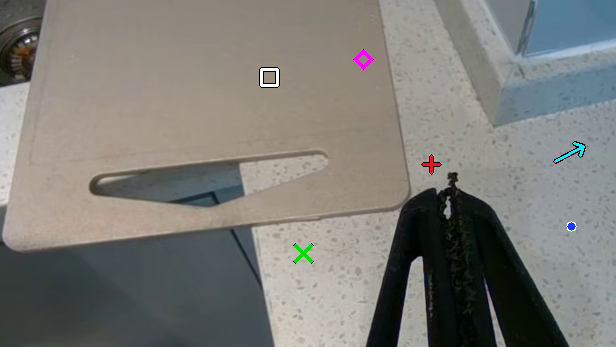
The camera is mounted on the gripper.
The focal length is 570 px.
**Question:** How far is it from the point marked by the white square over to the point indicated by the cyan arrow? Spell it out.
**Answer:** Twenty-three centimetres

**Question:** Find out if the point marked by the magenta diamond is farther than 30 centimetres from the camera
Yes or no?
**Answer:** Yes

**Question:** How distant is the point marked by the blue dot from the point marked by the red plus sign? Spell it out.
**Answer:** Ten centimetres

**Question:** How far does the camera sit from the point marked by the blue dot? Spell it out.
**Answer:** Thirty-three centimetres

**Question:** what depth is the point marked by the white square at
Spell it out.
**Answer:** Forty-two centimetres

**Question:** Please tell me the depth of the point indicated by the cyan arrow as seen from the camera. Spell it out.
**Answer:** Thirty-six centimetres

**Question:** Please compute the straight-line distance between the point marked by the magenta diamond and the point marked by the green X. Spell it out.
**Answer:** Sixteen centimetres

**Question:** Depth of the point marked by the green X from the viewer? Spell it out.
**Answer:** Thirty-five centimetres

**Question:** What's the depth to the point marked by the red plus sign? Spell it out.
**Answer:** Thirty-seven centimetres

